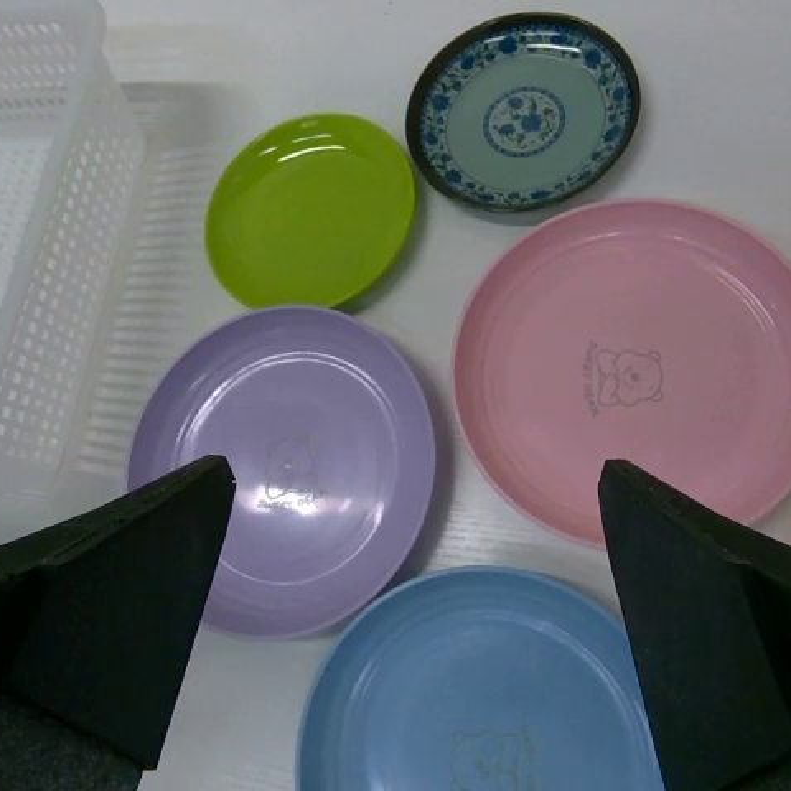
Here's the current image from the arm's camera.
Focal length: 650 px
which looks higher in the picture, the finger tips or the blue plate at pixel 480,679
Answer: In the picture, the finger tips appear higher than the blue plate at pixel 480,679.
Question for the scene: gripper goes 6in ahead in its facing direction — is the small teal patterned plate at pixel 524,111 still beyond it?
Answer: Yes
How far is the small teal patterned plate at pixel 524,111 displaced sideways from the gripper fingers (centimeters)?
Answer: 6.1cm to the right, more or less.
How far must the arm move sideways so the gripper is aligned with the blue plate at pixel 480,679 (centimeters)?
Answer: Should be 2.8cm to the right.
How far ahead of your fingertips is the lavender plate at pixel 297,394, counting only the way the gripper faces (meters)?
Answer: 0.183m more.
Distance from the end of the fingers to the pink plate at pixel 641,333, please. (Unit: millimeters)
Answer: approx 264mm
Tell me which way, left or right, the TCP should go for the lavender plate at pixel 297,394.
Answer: It's left for the lavender plate at pixel 297,394.
